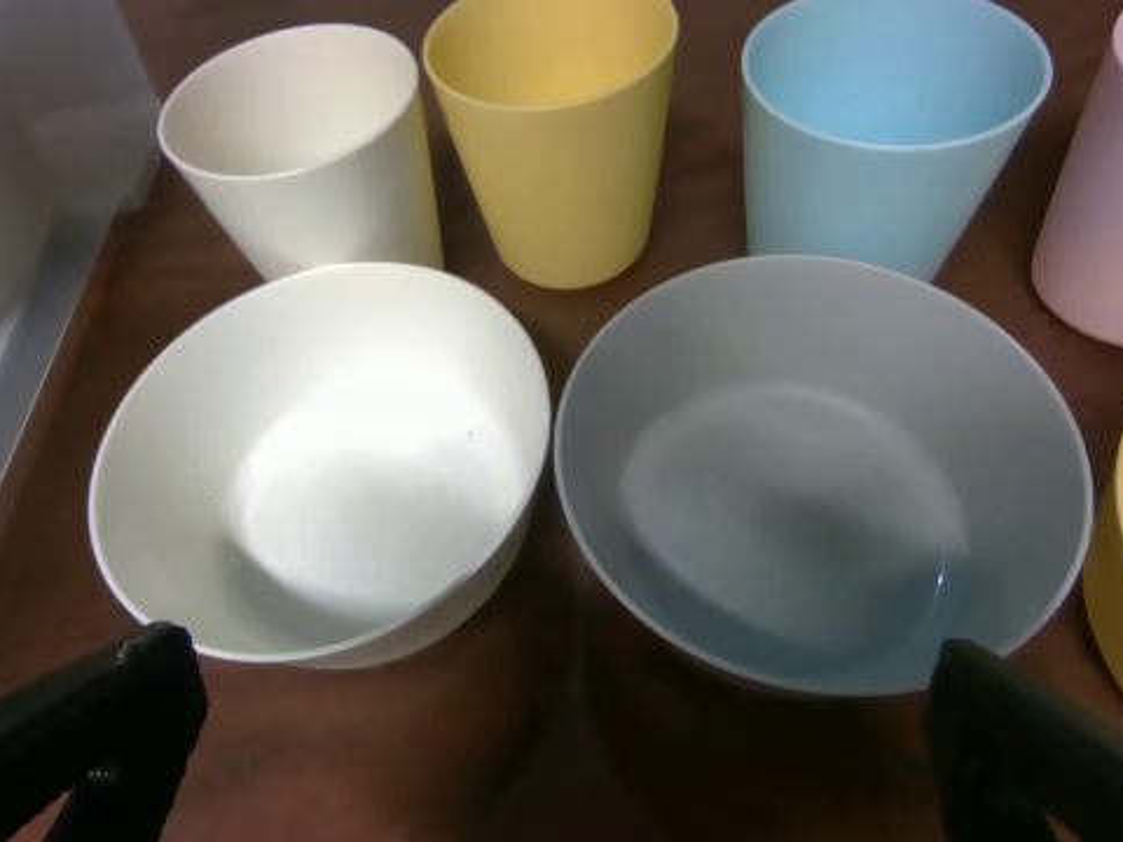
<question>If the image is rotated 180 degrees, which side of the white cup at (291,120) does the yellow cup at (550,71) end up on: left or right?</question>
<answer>left</answer>
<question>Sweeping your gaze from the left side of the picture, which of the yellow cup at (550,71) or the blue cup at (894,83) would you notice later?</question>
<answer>the blue cup</answer>
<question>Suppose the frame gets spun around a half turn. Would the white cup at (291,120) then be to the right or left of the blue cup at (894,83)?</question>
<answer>right</answer>
